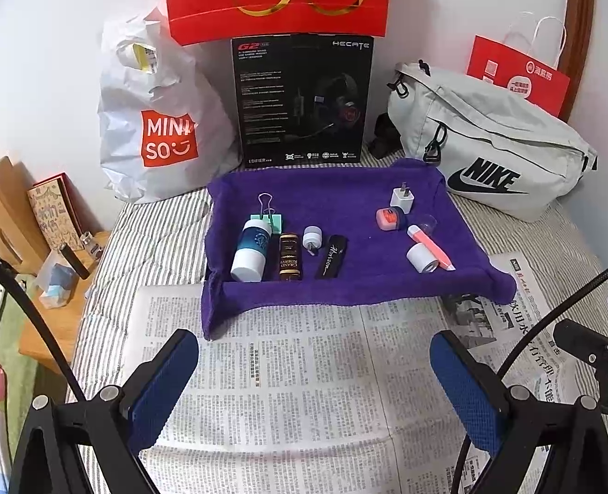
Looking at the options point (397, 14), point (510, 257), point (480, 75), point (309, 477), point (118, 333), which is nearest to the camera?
point (309, 477)

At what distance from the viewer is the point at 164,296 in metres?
0.314

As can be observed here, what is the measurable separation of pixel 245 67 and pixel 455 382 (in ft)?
1.427

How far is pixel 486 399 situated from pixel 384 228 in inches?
12.80

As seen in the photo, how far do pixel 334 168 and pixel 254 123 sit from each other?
151mm

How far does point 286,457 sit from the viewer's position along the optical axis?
0.199 metres

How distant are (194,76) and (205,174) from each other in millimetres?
165

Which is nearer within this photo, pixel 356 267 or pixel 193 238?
pixel 356 267

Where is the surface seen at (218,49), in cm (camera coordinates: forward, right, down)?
(36.9, -14.3, -32.2)

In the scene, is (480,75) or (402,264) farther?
(480,75)

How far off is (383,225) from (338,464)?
11.44 inches

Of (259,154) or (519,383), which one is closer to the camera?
(519,383)

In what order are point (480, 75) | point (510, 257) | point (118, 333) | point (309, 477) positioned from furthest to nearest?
point (480, 75), point (510, 257), point (118, 333), point (309, 477)

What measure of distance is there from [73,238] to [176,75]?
0.578 meters

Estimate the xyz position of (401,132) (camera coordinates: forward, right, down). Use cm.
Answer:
(46.1, 17.3, -20.7)

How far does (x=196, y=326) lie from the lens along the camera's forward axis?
29.1 centimetres

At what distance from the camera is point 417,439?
0.204 metres

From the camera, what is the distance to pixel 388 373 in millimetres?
255

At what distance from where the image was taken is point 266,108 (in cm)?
40.8

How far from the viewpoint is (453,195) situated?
446mm

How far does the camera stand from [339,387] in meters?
0.249

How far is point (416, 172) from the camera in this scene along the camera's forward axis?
422 mm

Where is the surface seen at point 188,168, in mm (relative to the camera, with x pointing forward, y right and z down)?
(397, -176, -119)
